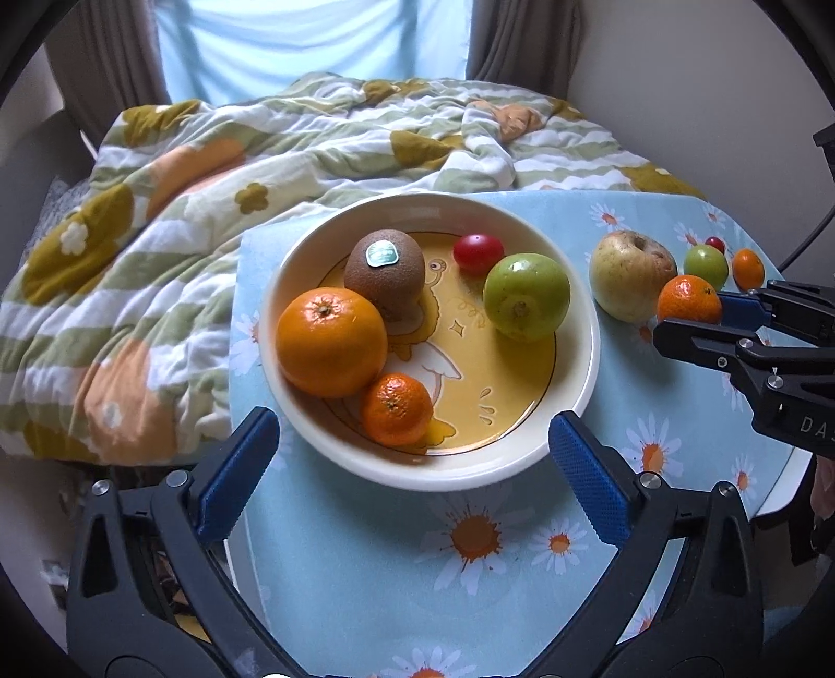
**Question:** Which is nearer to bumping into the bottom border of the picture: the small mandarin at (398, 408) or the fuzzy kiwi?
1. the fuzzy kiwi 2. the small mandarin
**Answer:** 2

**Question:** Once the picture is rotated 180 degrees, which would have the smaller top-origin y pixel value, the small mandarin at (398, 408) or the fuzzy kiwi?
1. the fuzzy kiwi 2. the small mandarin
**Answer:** 2

